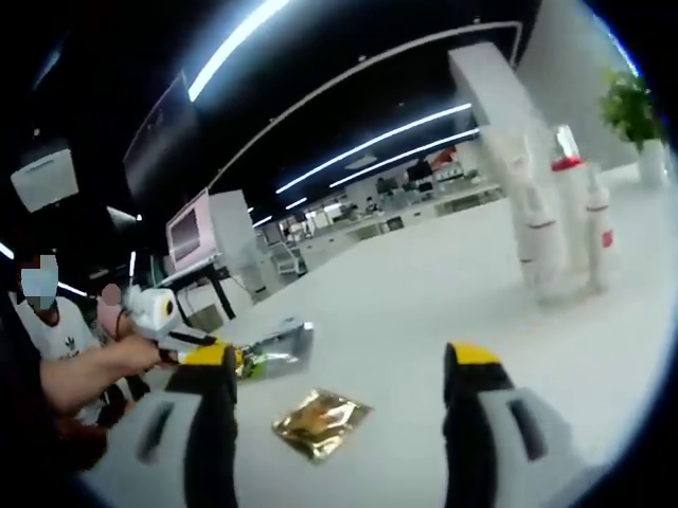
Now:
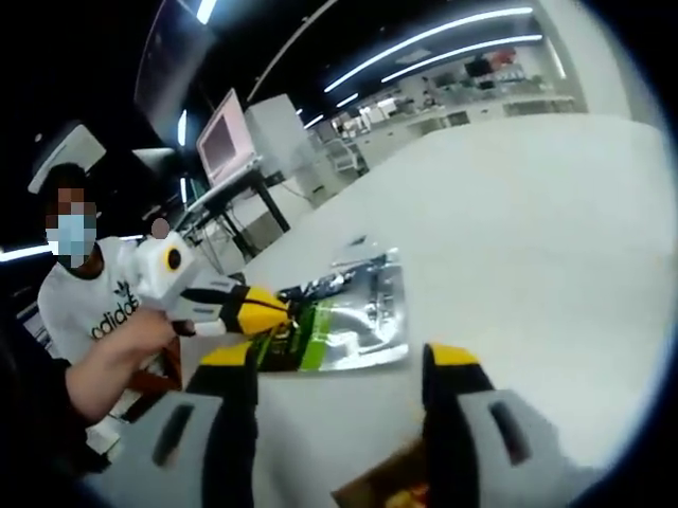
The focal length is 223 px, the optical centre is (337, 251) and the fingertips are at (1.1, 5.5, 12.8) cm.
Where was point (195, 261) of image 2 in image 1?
[178, 315]
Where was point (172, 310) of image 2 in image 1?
[162, 341]
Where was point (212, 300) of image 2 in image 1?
[190, 341]
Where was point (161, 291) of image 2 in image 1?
[159, 326]
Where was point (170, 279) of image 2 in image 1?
[165, 320]
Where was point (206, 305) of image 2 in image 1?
[187, 343]
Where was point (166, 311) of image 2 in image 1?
[158, 341]
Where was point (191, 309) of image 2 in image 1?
[177, 343]
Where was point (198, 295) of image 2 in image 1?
[180, 337]
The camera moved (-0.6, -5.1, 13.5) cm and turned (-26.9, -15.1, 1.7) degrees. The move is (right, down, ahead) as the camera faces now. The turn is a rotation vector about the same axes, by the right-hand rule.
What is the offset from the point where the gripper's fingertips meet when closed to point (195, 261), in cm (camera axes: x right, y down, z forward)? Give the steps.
Same point in image 1: (178, 315)
Lens distortion: too large to triangulate
Depth by eye: about 21.4 cm
Right of the camera: about -16.0 cm
Down from the camera: about 1.2 cm
From the fingertips = (right, down, depth) - fingertips = (-16.0, 1.2, 21.4) - (1.1, 5.5, 12.8) = (-17.1, -4.3, 8.6) cm
Is that point where the fingertips would close? no
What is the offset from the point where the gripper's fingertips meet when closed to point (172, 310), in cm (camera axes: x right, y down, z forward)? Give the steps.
Same point in image 1: (162, 341)
Lens distortion: too large to triangulate
Depth by eye: about 17.0 cm
Right of the camera: about -16.4 cm
Down from the camera: about 5.9 cm
From the fingertips = (right, down, depth) - fingertips = (-16.4, 5.9, 17.0) - (1.1, 5.5, 12.8) = (-17.5, 0.4, 4.2) cm
Is that point where the fingertips would close? no
